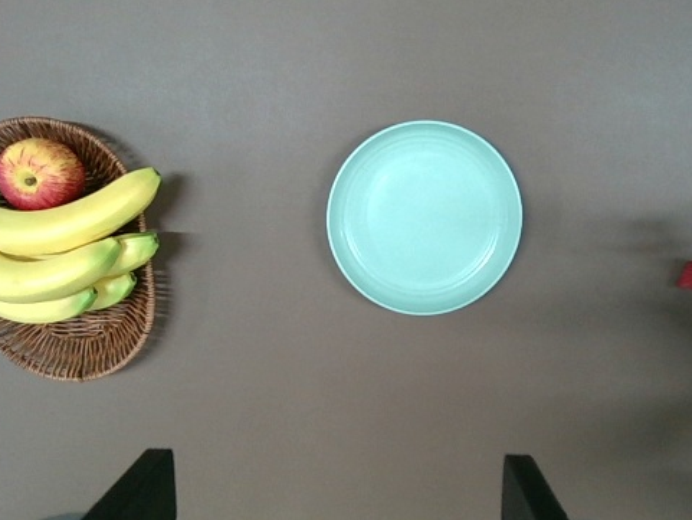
Input: Do you know how far the fingertips are from the plate seen at (425, 206)? (Unit: centimeters) Tell me briefly.
Output: Measured from the fingertips, the plate seen at (425, 206) is 44.3 cm away.
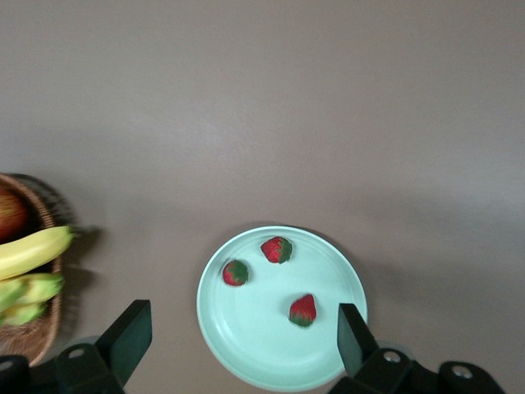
Input: Do you know how far the fingertips are from the brown wicker basket seen at (29, 340)? (Unit: centimeters) Tell me briefly.
Output: Measured from the fingertips, the brown wicker basket seen at (29, 340) is 44.8 cm away.
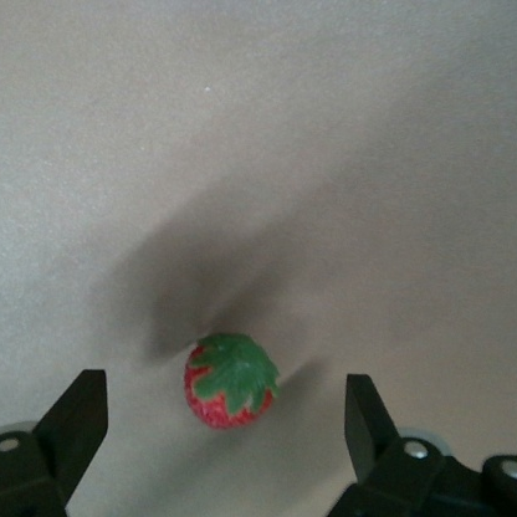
Input: Do you know how far the fingertips are from the strawberry seen at (231, 374)? (Unit: centimeters) Tell me briefly.
Output: Measured from the fingertips, the strawberry seen at (231, 374) is 2.2 cm away.
